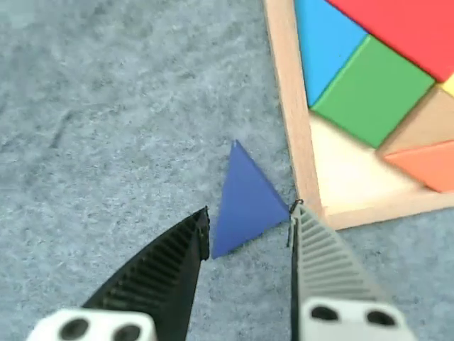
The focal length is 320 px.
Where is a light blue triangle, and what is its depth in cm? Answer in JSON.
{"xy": [330, 37], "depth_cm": 12.2}
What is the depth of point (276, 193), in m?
0.15
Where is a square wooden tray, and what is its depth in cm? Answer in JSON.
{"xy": [344, 182], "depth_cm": 15.3}
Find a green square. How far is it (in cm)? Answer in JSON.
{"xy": [379, 85], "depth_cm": 12.8}
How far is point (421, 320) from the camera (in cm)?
19.0
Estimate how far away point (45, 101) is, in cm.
14.2
